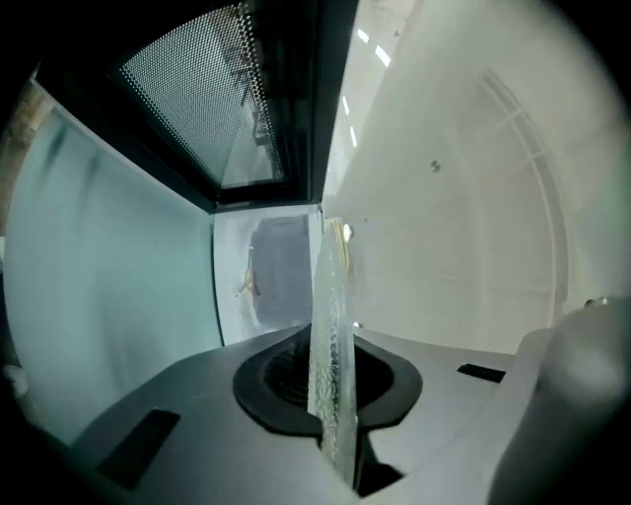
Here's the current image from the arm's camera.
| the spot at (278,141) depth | 0.147 metres |
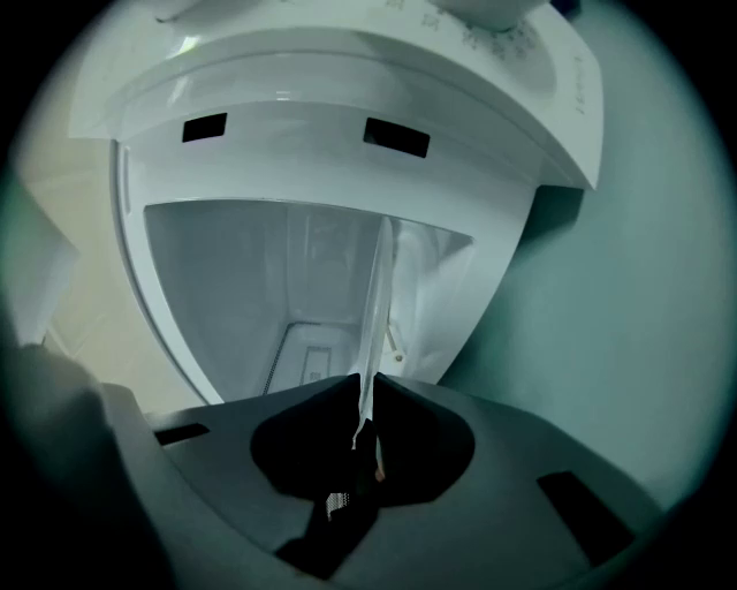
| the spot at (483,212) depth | 0.068 metres |
